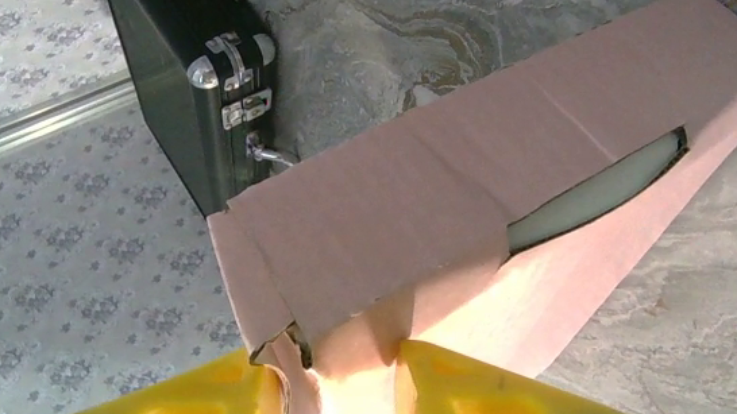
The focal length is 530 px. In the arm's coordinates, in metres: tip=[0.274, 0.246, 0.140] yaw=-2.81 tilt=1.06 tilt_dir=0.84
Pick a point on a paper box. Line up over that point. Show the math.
Paper box: at (404, 233)
Spot straight below the gripper: (352, 362)
Error right in the image ≈ -0.007 m, ignoring height (the point only appears right of the landing spot because of the viewpoint)
Error up in the image ≈ 0.019 m
Image right, in the arm's axes = (cos(yaw), sin(yaw)) = (cos(-2.81), sin(-2.81)) = (-0.946, -0.326)
Image up, in the arm's axes = (-sin(yaw), cos(yaw)) = (0.326, -0.946)
Move = error right · image right + error up · image up = -0.007 · (-0.946, -0.326) + 0.019 · (0.326, -0.946) = (0.013, -0.016) m
Goal = tip + move = (0.274, 0.246) + (0.013, -0.016) = (0.287, 0.230) m
Distance to move = √(0.013² + (-0.016)²) = 0.021 m
Lined up already (within 0.02 m)? 0.021 ≥ 0.02, so no
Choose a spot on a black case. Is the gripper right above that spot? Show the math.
Black case: at (200, 51)
Spot straight below the gripper: (352, 362)
Error right in the image ≈ -0.259 m
Error up in the image ≈ -0.122 m, ignoring height (the point only appears above the landing spot because of the viewpoint)
Image right, in the arm's axes = (cos(yaw), sin(yaw)) = (cos(-2.81), sin(-2.81)) = (-0.946, -0.326)
Image up, in the arm's axes = (-sin(yaw), cos(yaw)) = (0.326, -0.946)
Move = error right · image right + error up · image up = -0.259 · (-0.946, -0.326) + (-0.122) · (0.326, -0.946) = (0.205, 0.200) m
Goal = tip + move = (0.274, 0.246) + (0.205, 0.200) = (0.479, 0.446) m
Distance to move = √(0.205² + 0.200²) = 0.286 m
Lined up (within 0.02 m)? 0.286 ≥ 0.02, so no
